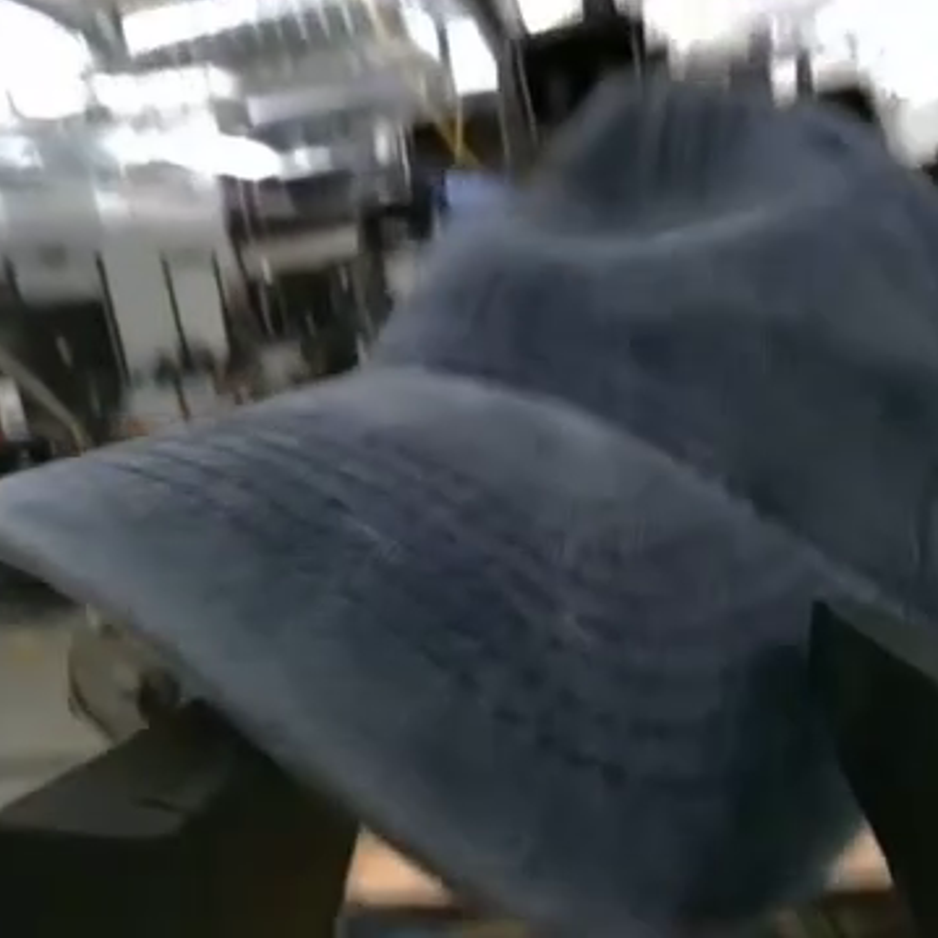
By how much, and which way, is the hat at column 479, row 563 off to the side of the gripper?
=> 1.4 centimeters left
